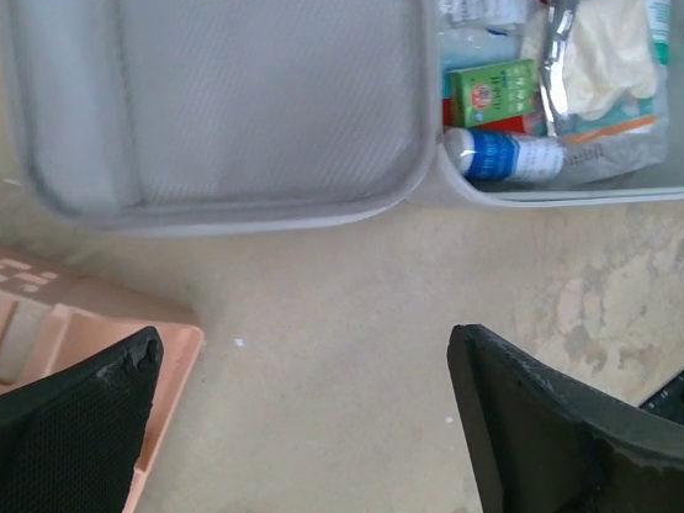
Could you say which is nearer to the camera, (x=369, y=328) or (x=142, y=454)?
(x=142, y=454)

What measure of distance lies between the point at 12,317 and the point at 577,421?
0.303 m

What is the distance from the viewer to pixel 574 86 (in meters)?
0.347

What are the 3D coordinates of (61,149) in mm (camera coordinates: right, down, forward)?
(-157, -59, 293)

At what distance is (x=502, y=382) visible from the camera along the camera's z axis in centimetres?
12.0

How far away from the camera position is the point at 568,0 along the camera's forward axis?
329mm

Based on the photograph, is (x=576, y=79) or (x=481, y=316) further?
(x=481, y=316)

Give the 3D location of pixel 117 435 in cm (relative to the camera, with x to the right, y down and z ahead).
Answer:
(-5.1, 4.1, 12.0)

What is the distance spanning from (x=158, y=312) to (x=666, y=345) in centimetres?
41.1

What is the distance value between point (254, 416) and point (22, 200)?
0.187 m

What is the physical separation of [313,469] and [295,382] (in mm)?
63

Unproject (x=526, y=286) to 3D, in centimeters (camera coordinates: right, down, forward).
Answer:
(13.9, 2.3, 39.8)

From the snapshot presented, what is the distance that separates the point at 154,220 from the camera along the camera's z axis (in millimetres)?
273

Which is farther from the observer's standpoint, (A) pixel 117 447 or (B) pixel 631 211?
(B) pixel 631 211

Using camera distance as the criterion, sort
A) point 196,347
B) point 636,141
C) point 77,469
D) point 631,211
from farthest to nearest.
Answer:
point 631,211 → point 636,141 → point 196,347 → point 77,469

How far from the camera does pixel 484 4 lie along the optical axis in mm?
312

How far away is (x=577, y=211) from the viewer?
15.90 inches

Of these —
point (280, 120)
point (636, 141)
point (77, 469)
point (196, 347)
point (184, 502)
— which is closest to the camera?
point (77, 469)

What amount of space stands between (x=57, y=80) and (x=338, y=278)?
0.657ft

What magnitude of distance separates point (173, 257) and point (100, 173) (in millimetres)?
62

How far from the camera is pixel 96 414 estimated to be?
0.361ft

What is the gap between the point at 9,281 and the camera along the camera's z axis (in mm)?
232

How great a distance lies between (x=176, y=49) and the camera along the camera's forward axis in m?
0.261
